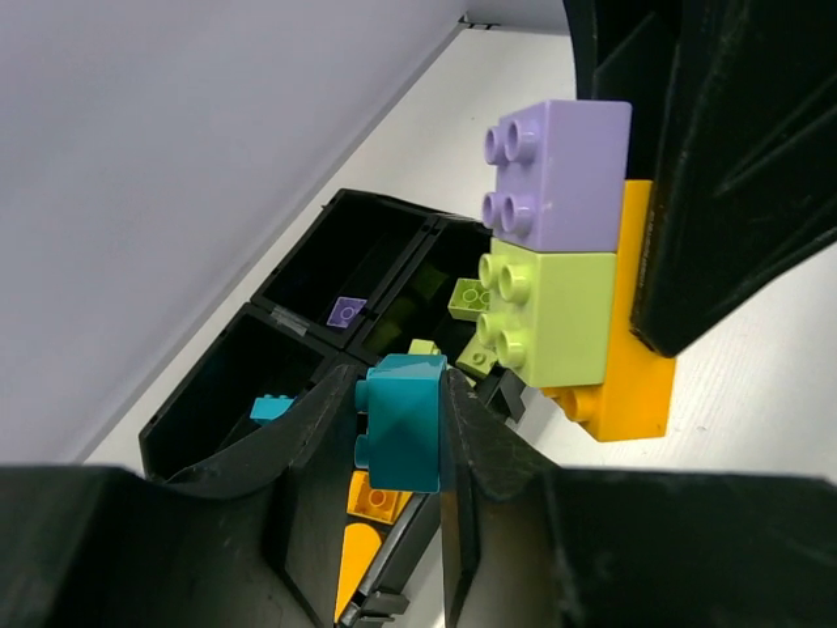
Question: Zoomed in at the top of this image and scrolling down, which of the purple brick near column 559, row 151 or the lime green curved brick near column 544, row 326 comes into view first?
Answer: the purple brick

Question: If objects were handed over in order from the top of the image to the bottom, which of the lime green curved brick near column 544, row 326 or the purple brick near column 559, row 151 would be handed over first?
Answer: the purple brick

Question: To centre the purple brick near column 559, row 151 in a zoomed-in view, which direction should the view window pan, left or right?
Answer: right

